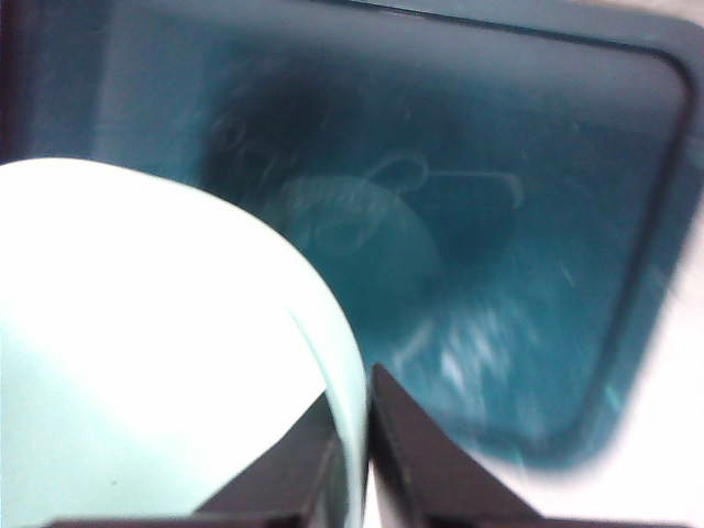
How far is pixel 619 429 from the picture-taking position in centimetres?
17.6

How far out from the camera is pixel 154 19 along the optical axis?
0.597 feet

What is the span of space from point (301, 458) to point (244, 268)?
3.7cm

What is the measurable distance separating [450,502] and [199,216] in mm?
63

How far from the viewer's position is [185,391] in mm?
148

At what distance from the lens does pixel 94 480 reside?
0.143m

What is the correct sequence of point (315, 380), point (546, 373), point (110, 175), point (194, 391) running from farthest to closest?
point (546, 373)
point (194, 391)
point (315, 380)
point (110, 175)

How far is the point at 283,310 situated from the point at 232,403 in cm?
5.6

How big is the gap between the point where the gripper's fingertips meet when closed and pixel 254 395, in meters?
0.037

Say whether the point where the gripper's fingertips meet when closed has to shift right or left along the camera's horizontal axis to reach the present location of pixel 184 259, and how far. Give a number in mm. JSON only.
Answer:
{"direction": "left", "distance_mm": 43}

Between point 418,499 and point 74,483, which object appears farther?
point 74,483

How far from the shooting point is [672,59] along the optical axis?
0.151 m

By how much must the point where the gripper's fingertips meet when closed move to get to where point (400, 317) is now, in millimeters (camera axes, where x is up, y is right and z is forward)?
(9, 14, 60)

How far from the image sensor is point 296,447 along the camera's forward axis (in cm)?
8.4

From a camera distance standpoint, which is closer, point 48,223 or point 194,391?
point 48,223

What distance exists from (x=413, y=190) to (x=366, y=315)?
0.049m

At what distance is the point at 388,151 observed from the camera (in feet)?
0.570

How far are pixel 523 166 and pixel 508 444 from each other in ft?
0.329

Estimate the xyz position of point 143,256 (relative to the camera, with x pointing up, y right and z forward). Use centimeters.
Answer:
(0.1, -5.2, 11.9)

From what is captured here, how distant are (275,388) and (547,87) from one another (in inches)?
4.95

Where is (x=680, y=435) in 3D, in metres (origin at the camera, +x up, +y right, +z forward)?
(-0.060, 0.112, 0.174)

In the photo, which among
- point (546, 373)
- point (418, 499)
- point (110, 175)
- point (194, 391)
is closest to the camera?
point (418, 499)

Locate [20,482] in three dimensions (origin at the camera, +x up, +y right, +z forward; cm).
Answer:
(-6.0, -9.2, 13.4)

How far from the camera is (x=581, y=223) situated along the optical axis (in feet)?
0.542

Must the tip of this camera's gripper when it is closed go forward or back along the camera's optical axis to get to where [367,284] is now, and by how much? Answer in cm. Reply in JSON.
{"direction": "forward", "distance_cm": 6.0}

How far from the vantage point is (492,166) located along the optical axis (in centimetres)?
16.8

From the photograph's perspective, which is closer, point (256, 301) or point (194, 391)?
point (256, 301)
